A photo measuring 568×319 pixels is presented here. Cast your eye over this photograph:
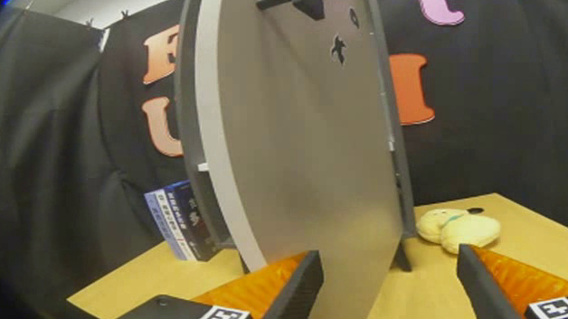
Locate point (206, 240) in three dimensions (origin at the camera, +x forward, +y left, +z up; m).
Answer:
(0.835, 0.243, -0.267)

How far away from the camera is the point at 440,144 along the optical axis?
1.01m

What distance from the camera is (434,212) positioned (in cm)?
69.1

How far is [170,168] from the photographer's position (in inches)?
50.23

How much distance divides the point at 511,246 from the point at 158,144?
4.457 ft

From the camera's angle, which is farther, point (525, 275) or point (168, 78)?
point (168, 78)

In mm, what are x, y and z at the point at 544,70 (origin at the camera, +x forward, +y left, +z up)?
(818, -1030, 438)

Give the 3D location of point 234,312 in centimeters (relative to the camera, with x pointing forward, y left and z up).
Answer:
(9.4, 2.3, -6.1)

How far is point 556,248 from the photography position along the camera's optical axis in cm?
40.1

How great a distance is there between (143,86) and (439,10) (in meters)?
1.34

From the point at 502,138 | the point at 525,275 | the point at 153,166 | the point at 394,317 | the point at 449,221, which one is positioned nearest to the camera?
the point at 525,275

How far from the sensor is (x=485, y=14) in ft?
2.83

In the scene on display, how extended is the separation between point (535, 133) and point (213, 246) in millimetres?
1283

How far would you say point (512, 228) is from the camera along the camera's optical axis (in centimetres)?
58.3

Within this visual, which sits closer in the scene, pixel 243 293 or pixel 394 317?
pixel 243 293

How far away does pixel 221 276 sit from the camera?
0.70m

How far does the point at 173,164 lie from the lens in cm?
126.8

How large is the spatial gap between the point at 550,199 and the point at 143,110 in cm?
186.4

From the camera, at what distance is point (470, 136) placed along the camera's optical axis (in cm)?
96.4

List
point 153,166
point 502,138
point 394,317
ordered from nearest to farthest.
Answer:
1. point 394,317
2. point 502,138
3. point 153,166

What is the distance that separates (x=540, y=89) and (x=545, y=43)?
0.768ft

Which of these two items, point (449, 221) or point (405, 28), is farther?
point (405, 28)

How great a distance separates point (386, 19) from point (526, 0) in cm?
67.4
